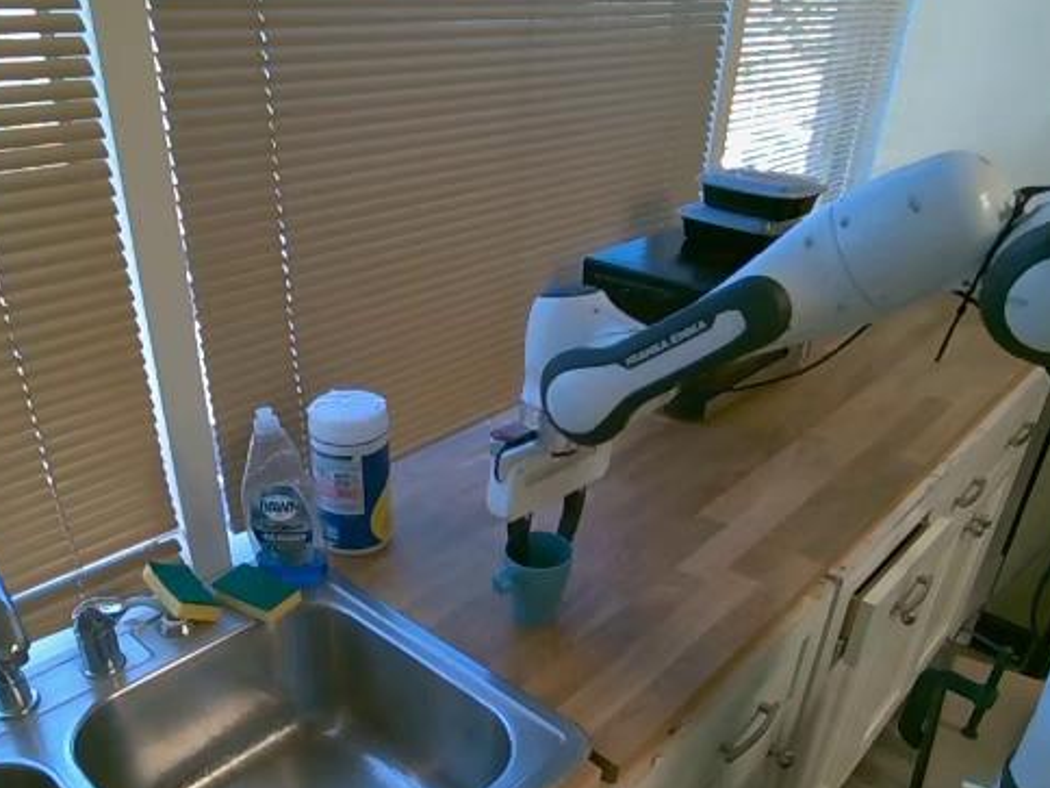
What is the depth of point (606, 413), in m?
0.841
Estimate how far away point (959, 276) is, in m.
0.699
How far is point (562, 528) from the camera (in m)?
1.133
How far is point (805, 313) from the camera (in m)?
0.741
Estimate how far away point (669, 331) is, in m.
0.786
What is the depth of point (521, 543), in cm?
105.9
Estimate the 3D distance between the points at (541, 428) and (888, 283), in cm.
38.8
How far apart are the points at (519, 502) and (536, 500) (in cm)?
3.2
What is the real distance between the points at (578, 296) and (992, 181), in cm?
37.8
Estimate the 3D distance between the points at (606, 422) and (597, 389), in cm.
3.4
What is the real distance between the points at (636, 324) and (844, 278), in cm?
24.0
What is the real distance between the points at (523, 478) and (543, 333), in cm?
16.4
